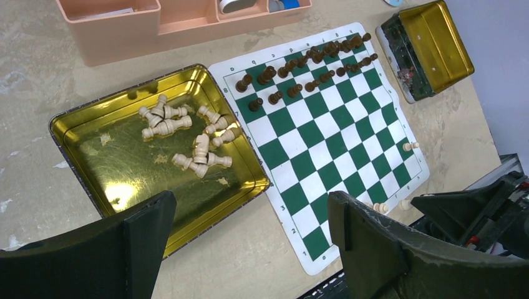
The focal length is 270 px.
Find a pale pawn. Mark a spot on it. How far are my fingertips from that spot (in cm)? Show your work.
Where the fingertips would meet: at (254, 197), depth ≈ 14.8 cm
Pale pawn: at (214, 115), depth ≈ 34.4 cm
Forward = object depth - fingertip depth = 34.4 - 14.8 = 19.6 cm
Right of the fingertips ≈ -6.2 cm
Down from the fingertips ≈ -7.2 cm
Distance = √(forward² + right² + down²) = √(19.6² + (-6.2)² + (-7.2)²) = 21.8 cm
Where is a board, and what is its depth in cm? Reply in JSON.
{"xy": [327, 136], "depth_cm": 43.3}
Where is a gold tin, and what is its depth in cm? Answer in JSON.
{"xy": [123, 168], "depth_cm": 30.4}
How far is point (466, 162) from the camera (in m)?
0.589
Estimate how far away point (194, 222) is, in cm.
32.3
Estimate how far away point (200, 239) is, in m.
0.330
